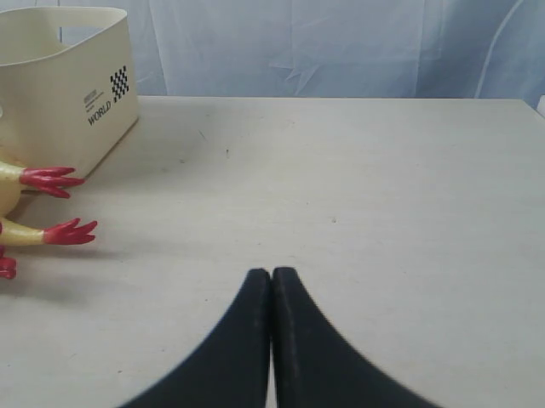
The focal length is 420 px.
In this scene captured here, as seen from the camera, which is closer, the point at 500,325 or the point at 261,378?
the point at 261,378

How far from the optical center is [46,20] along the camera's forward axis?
586mm

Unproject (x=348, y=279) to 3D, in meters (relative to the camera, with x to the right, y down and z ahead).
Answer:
(0.064, 0.077, 0.348)

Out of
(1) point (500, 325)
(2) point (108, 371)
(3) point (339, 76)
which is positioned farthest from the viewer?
(3) point (339, 76)

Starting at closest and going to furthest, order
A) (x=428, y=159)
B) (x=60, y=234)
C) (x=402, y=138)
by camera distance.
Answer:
1. (x=60, y=234)
2. (x=428, y=159)
3. (x=402, y=138)

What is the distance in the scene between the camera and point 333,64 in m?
0.737

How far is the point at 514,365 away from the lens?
28.3cm

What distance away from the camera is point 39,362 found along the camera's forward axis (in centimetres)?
29.1

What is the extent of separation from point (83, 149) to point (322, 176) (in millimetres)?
264

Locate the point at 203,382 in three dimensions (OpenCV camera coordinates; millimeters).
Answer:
(-10, 30, 65)

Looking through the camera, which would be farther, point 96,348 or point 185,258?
point 185,258

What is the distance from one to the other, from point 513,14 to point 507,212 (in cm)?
38.8

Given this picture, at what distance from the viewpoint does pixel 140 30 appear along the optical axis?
75.4 centimetres

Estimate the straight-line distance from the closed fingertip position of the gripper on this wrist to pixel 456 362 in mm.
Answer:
224

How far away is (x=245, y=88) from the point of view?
78.9 cm

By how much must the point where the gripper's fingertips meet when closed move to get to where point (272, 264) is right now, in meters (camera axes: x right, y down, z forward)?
(0.000, 0.034, 0.242)

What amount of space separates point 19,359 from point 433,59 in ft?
2.248

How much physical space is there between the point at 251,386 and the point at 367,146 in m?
0.489

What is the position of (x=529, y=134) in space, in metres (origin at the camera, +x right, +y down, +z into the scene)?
(0.332, -0.066, 0.546)

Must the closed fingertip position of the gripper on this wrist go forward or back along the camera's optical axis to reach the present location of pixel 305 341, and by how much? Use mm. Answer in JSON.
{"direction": "back", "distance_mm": 42}

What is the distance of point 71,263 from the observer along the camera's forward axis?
368 mm

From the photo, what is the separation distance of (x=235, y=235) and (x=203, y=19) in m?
0.480

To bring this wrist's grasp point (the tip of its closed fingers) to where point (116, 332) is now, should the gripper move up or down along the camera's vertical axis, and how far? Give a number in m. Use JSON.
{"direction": "down", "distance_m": 0.074}

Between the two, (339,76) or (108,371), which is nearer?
(108,371)

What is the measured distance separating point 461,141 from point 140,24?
1.857ft

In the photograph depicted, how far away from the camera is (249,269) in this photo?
1.174 ft

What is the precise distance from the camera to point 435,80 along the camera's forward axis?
2.351 ft
